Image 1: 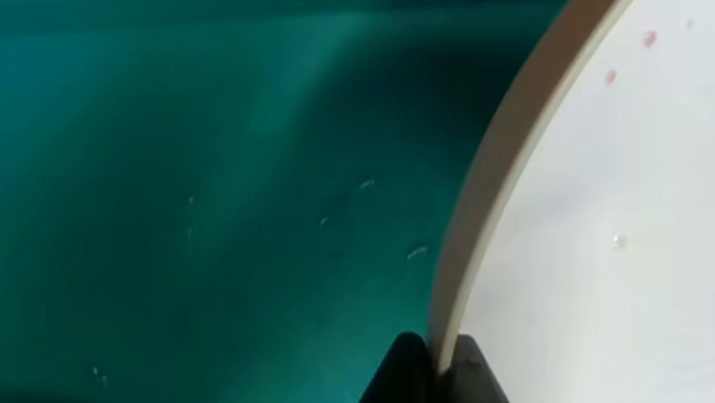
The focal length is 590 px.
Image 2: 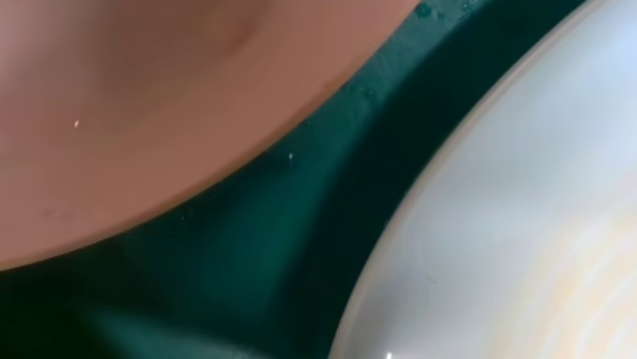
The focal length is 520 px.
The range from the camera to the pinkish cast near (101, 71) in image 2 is 0.080 m.
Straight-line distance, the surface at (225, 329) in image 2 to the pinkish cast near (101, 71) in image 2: 0.050 m.
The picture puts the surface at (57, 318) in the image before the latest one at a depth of 0.241 m.
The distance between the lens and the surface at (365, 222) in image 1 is 0.246 m.
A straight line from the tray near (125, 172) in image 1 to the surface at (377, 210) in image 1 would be 0.097 m long.
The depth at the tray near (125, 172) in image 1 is 0.232 m.
